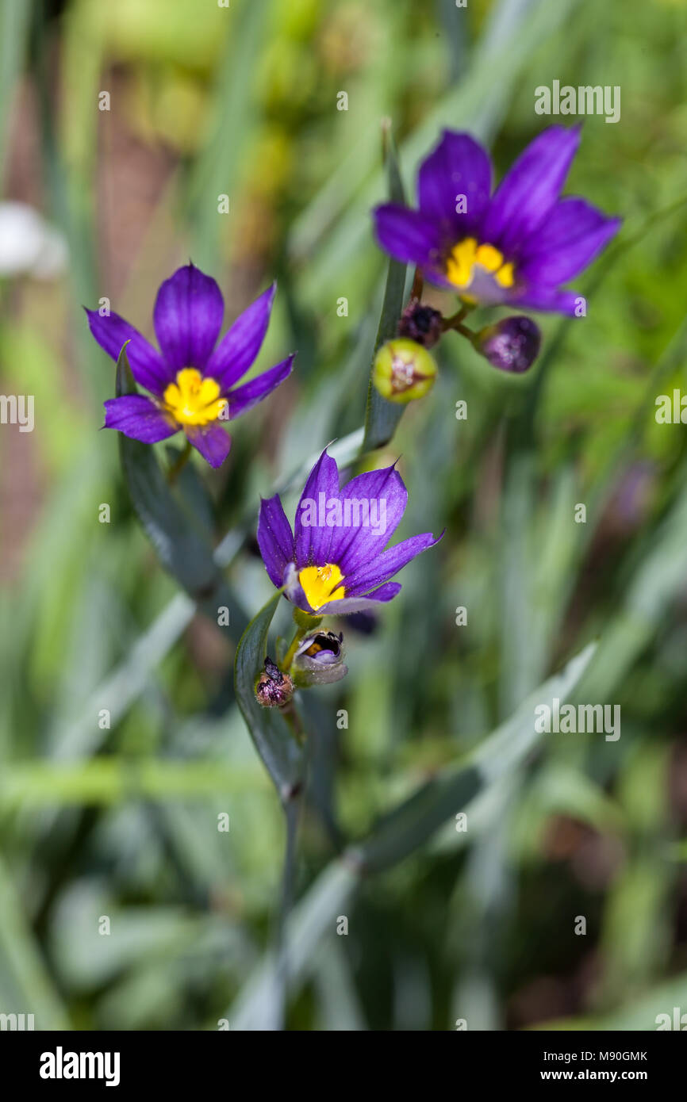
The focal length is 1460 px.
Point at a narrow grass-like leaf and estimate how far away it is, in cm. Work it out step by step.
Location: (387, 321)
Edge pixels: (378, 446), (389, 127)
Size in the image = sqrt((389 - 378)^2 + (446 - 127)^2) = 319 px
Physical size: about 2.3 cm
Distance from the camera = focal length * physical size / size in the image = 1460 * 2.3 / 319 = 10.5 cm
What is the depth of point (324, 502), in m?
0.100
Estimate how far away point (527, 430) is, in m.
0.142
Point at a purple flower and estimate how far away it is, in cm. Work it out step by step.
Location: (497, 225)
Edge pixels: (376, 214), (616, 231)
Size in the image = sqrt((616 - 376)^2 + (231 - 214)^2) = 241 px
Physical size: about 1.8 cm
Distance from the camera = focal length * physical size / size in the image = 1460 * 1.8 / 241 = 10.9 cm
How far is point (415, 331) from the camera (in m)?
0.104
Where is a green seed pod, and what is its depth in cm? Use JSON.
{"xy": [404, 370], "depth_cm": 10.1}
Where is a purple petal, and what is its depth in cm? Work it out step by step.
Location: (529, 189)
Edge pixels: (495, 245), (573, 127)
Size in the image = sqrt((573 - 495)^2 + (245 - 127)^2) = 141 px
Physical size: about 1.1 cm
Distance from the camera = focal length * physical size / size in the image = 1460 * 1.1 / 141 = 11.4 cm
